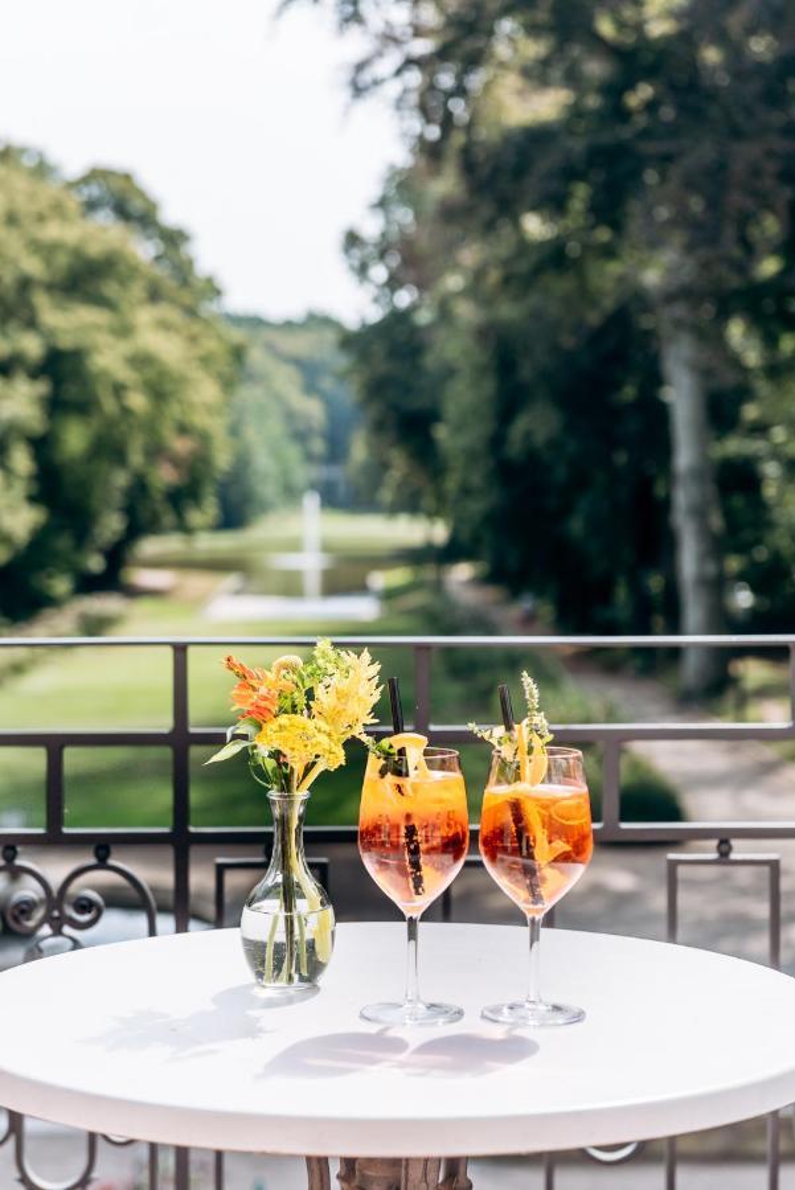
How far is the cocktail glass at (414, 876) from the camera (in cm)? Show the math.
Edge pixels: (414, 734), (414, 1026)
Actual span ≈ 32.7 cm
Apparent span = 1026 - 734 = 292 px
Focal length ≈ 1580 px
Depth = focal length · actual span / apparent span = 1580 · 32.7 / 292 = 176.9 cm
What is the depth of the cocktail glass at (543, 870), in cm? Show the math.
Edge pixels: (546, 748), (546, 1026)
Actual span ≈ 30.8 cm
Apparent span = 1026 - 748 = 278 px
Depth = focal length · actual span / apparent span = 1580 · 30.8 / 278 = 175.1 cm
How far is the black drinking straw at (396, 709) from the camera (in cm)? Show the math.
Edge pixels: (392, 676), (399, 734)
Actual span ≈ 6.9 cm
Apparent span = √((399 - 392)² + (734 - 676)²) = 58 px
Depth = focal length · actual span / apparent span = 1580 · 6.9 / 58 = 188.0 cm
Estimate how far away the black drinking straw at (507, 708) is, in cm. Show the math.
Edge pixels: (503, 683), (509, 732)
Actual span ≈ 5.5 cm
Apparent span = √((509 - 503)² + (732 - 683)²) = 49 px
Depth = focal length · actual span / apparent span = 1580 · 5.5 / 49 = 177.3 cm
